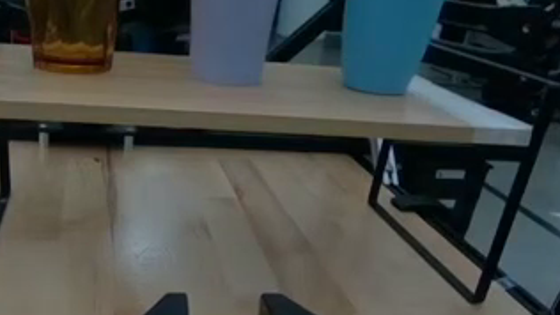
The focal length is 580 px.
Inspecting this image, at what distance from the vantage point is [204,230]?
538mm

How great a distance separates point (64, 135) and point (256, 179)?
258 mm

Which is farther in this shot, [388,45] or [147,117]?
[388,45]

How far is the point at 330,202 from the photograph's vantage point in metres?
0.659

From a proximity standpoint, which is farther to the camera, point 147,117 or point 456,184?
point 456,184

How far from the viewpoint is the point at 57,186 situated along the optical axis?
58.2cm

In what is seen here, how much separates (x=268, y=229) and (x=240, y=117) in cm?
20.5

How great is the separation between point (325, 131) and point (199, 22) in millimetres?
144

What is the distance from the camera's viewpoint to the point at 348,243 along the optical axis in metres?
0.565

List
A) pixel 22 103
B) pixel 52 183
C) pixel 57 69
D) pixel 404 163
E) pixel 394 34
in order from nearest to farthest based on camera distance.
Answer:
pixel 22 103 → pixel 57 69 → pixel 394 34 → pixel 52 183 → pixel 404 163

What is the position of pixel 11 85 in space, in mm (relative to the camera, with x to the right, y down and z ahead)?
(-182, -50, 373)

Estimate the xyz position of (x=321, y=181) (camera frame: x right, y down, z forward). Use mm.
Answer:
(47, 30, 719)

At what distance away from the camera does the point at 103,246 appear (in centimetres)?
47.8

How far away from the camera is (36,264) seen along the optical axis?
0.431 m

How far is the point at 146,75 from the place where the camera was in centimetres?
45.9

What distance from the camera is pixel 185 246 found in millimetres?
504

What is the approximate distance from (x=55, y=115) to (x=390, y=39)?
0.901 ft

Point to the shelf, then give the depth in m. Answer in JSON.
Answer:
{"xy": [229, 98], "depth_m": 0.424}
